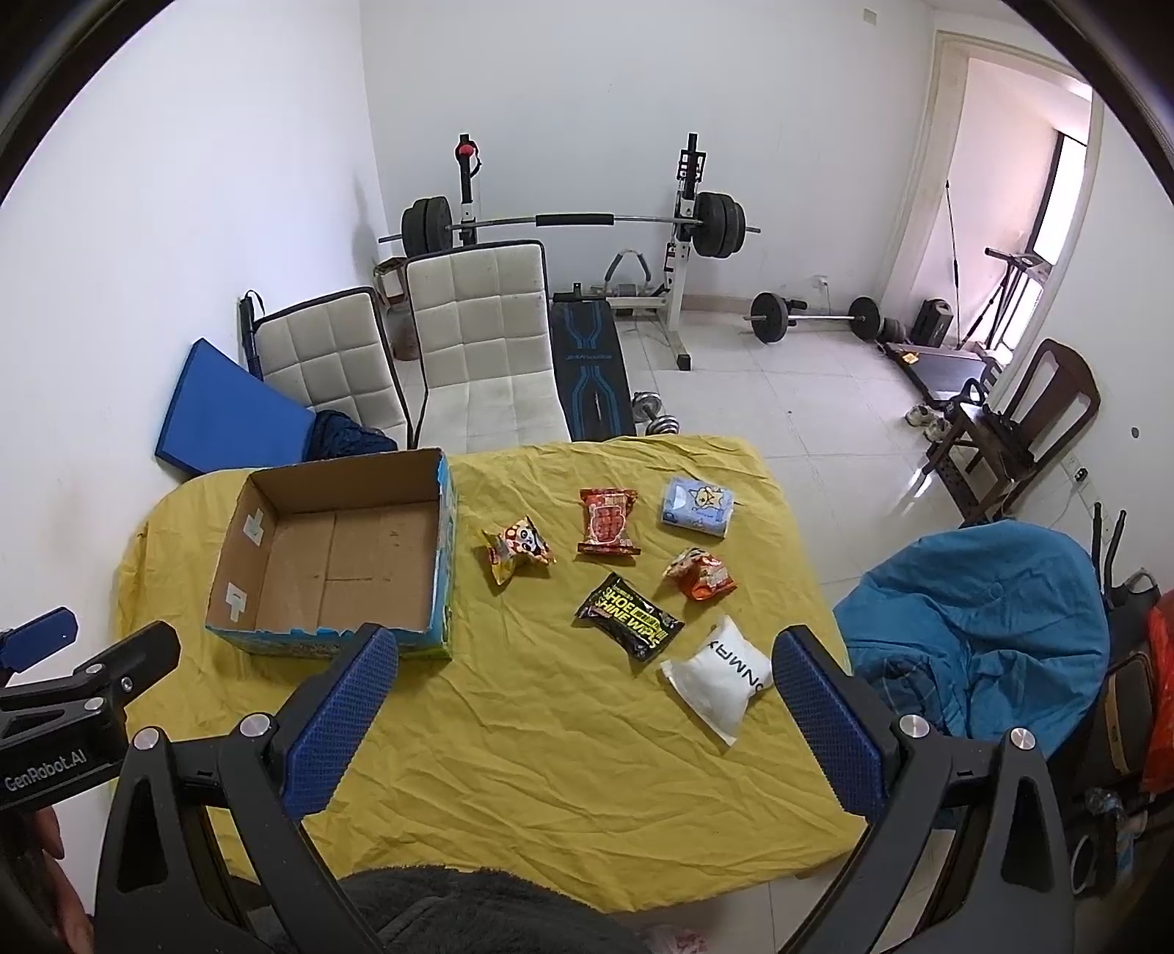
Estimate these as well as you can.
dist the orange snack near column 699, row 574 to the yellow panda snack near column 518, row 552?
The distance is about 21.0 centimeters.
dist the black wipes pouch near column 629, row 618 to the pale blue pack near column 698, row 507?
The distance is about 17.4 centimeters.
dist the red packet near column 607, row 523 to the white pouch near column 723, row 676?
The distance is about 23.8 centimeters.
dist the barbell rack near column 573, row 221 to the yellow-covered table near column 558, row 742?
The distance is about 177.2 centimeters.
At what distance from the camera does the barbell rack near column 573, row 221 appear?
It's roughly 158.6 centimeters from the lens.
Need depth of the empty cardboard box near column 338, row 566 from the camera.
Around 54.8 centimeters.
